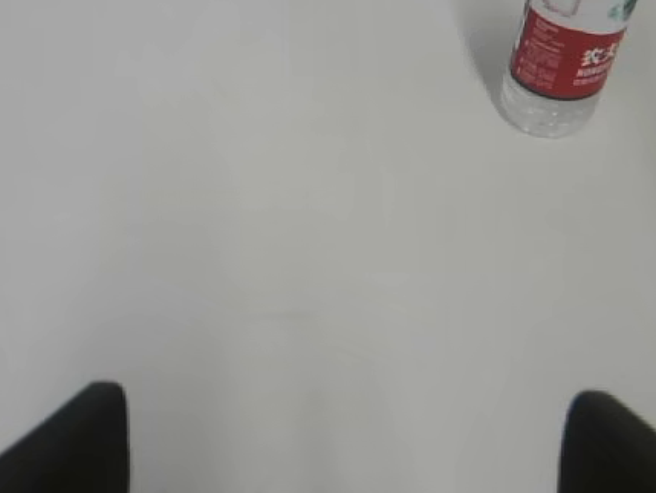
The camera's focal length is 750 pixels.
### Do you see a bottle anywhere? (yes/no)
Yes.

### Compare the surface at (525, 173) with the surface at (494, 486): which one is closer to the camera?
surface at (494, 486)

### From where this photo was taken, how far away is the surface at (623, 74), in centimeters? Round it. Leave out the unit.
53

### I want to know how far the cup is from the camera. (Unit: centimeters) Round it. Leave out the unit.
Cup not visible.

